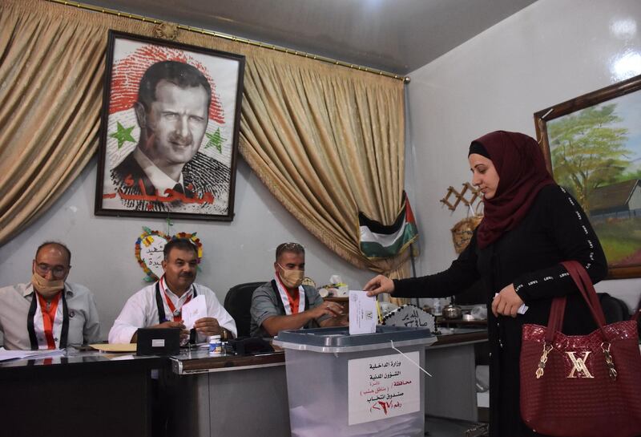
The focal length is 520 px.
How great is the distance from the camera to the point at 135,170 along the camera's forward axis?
380 cm

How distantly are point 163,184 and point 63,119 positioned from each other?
0.79 metres

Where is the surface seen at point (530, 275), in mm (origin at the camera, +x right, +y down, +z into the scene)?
(650, 176, 1614)

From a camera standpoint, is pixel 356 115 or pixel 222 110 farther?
pixel 356 115

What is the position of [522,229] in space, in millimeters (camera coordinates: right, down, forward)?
(678, 38, 1743)

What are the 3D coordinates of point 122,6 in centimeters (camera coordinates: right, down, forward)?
(-151, -161, 397)

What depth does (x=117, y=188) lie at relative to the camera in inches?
147

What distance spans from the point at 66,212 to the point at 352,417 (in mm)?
2850

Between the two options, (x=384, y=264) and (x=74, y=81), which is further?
(x=384, y=264)

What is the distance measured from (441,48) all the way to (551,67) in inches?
46.7

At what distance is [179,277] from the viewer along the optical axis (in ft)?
9.98

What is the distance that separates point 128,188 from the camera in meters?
3.78

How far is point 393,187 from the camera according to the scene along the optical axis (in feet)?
16.1

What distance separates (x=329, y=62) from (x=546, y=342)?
3794 millimetres

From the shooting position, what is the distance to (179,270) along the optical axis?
304cm

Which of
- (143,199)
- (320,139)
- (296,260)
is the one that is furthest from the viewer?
(320,139)

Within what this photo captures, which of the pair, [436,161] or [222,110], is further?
[436,161]

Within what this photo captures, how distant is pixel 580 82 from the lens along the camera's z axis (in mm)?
3717

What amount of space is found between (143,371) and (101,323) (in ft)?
6.75

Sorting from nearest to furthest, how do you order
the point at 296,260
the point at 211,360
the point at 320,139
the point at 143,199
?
the point at 211,360, the point at 296,260, the point at 143,199, the point at 320,139

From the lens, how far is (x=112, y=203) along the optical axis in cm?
374

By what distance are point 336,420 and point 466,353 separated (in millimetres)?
1174

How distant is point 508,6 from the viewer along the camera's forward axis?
4.15 metres
